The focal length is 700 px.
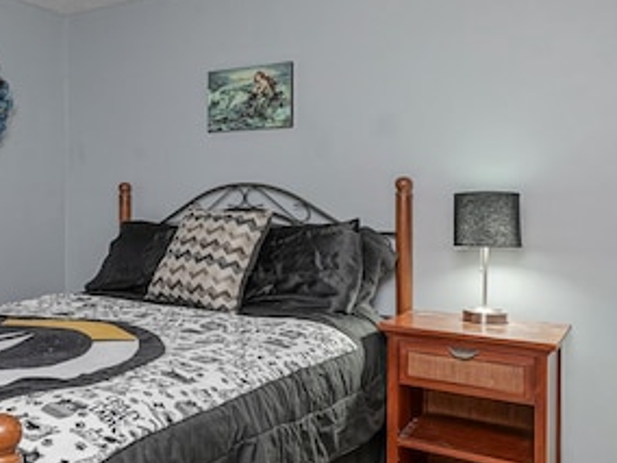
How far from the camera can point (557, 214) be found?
312 centimetres

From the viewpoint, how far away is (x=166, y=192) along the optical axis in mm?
3955

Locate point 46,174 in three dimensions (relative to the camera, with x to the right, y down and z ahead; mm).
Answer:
(-1619, -347, 4093)

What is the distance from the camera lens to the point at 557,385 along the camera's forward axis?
3150mm

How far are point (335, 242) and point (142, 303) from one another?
92 centimetres

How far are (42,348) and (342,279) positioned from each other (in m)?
1.43

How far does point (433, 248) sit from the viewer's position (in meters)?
3.32

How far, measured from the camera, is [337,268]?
312 centimetres

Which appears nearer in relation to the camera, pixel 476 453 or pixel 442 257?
pixel 476 453

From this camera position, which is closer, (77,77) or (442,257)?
(442,257)

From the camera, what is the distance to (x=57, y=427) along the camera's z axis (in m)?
1.43

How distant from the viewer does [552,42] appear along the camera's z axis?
310 cm

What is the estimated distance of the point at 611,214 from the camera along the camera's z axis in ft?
9.98

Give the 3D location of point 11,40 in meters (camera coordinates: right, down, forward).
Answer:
(-1.73, -1.12, 3.79)

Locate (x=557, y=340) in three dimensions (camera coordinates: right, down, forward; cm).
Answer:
(84, 38, 273)

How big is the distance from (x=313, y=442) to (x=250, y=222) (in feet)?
3.80

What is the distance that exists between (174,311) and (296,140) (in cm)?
116

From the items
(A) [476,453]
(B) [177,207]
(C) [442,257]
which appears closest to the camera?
(A) [476,453]

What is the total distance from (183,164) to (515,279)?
5.91ft

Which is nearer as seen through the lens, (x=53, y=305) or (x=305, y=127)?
(x=53, y=305)

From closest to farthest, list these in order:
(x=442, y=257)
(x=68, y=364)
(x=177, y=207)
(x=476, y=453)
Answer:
(x=68, y=364), (x=476, y=453), (x=442, y=257), (x=177, y=207)

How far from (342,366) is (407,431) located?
1.90 ft

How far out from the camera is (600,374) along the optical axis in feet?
10.2
